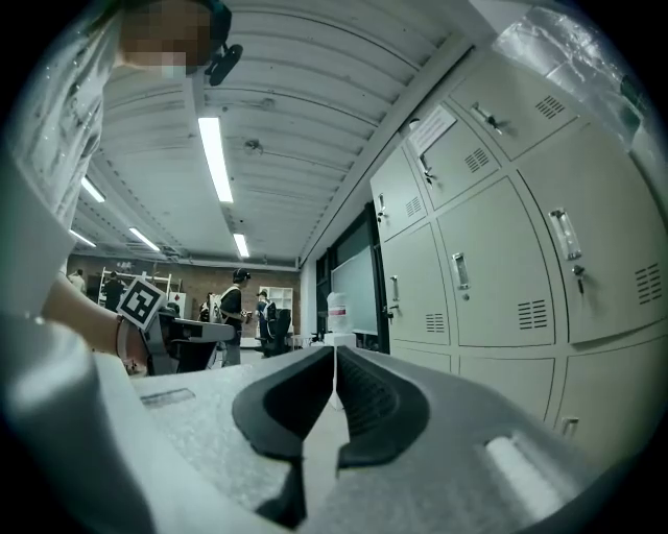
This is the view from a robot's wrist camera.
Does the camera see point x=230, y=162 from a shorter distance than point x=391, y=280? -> nope
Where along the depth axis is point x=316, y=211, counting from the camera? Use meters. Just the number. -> 2.85
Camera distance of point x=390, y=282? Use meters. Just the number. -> 0.69
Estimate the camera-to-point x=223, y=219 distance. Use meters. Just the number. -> 2.46
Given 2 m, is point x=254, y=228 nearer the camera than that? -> nope
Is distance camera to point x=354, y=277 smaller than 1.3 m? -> nope
